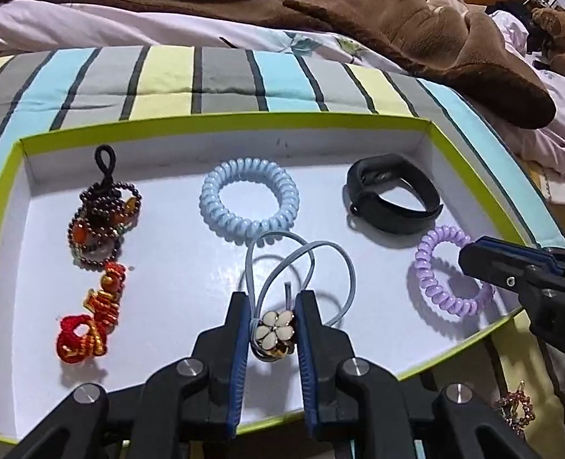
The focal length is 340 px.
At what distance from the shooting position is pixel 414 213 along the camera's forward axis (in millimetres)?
185

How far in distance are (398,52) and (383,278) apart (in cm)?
47.2

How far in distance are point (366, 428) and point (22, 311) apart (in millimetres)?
148

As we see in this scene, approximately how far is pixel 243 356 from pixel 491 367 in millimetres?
150

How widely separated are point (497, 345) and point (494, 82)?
1.483ft

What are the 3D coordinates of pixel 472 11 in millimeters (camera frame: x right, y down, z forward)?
(386, -428, 495)

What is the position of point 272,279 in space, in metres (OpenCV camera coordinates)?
(-0.004, 0.023, 0.156)

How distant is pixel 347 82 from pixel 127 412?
317mm

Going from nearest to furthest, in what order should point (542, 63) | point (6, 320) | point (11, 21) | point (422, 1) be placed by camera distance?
point (6, 320) < point (11, 21) < point (422, 1) < point (542, 63)

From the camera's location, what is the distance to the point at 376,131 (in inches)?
8.76

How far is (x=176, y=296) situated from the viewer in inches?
5.64

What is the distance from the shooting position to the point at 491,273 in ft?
0.50

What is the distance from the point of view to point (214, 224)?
0.552 feet

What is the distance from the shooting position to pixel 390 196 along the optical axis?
0.21m

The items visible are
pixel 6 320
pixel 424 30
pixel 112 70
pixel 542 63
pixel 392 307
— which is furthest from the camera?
pixel 542 63

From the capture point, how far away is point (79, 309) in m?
0.13

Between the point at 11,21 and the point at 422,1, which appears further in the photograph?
the point at 422,1

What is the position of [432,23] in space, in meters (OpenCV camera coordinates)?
(0.277, -0.369, 0.490)

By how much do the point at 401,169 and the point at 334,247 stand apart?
0.08 metres

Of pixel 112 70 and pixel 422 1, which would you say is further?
pixel 422 1

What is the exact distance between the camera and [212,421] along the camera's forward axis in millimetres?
64

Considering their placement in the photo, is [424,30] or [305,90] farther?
[424,30]

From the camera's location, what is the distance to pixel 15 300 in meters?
0.12
